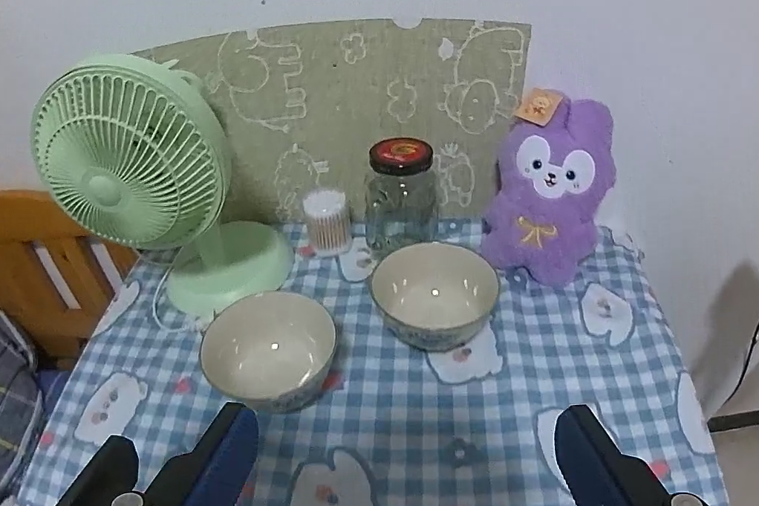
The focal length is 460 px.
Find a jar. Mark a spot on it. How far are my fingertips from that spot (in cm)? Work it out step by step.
Where the fingertips would meet: at (409, 416), depth ≈ 12.9 cm
Jar: at (401, 207), depth ≈ 50.5 cm
Forward = object depth − fingertip depth = 50.5 − 12.9 = 37.6 cm
Right of the fingertips ≈ -0.6 cm
Down from the fingertips ≈ -12.8 cm
Distance = √(forward² + right² + down²) = √(37.6² + (-0.6)² + (-12.8)²) = 39.7 cm
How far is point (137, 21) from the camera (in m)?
0.42
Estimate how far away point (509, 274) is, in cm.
54.0
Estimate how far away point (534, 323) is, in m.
0.49
